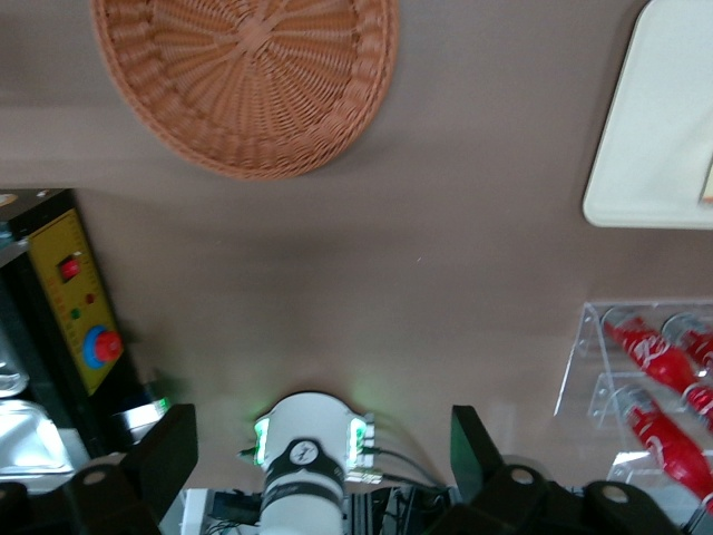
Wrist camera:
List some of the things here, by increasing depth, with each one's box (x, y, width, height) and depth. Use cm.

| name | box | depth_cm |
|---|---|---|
| round wicker basket | [92, 0, 306, 179] | 48.5 |
| red soda bottle | [615, 385, 98, 129] | 52.3 |
| white rectangular tray | [584, 0, 129, 228] | 53.6 |
| silver metal container | [0, 324, 29, 74] | 54.6 |
| silver metal container | [0, 400, 74, 78] | 62.7 |
| clear acrylic rack | [555, 301, 158, 223] | 70.2 |

